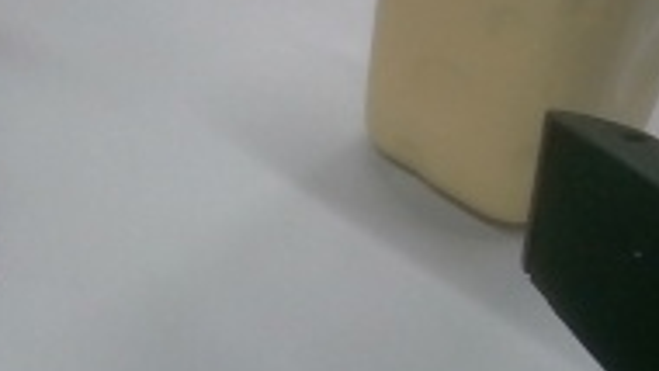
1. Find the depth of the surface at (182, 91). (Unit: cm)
33.2 centimeters
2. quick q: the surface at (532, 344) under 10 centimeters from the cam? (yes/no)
no
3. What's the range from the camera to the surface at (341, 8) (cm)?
40.4 centimeters
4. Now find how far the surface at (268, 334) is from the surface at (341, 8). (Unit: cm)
21.9 centimeters
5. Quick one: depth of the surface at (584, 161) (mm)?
95 millimeters
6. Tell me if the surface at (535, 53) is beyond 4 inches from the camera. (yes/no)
yes
